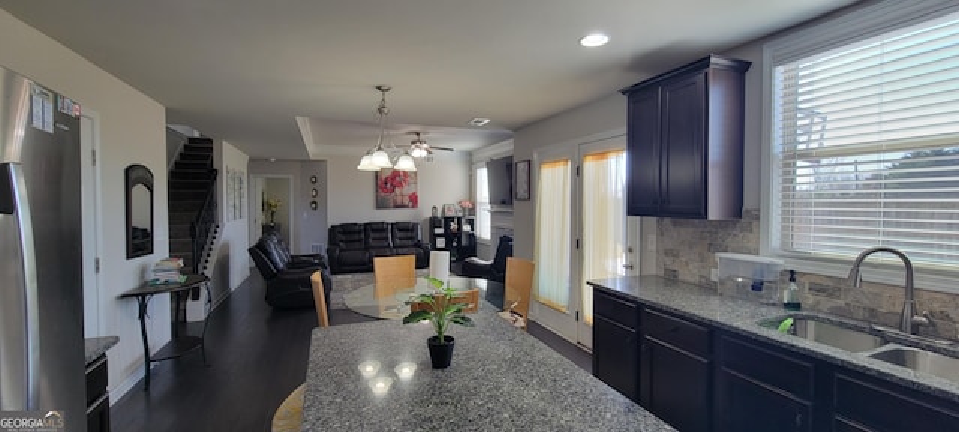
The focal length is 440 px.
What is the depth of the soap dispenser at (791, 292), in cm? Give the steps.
Endpoints: (791, 269), (791, 309)
Real span ≈ 21.4 cm
Span in the image = 309 − 269 = 40 px
Depth = focal length × real span / span in the image = 440 × 21.4 / 40 = 235.4 cm
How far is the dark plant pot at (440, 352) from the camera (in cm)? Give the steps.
Endpoints: (443, 335), (443, 369)
Real span ≈ 11.9 cm
Span in the image = 369 − 335 = 34 px
Depth = focal length × real span / span in the image = 440 × 11.9 / 34 = 154.0 cm
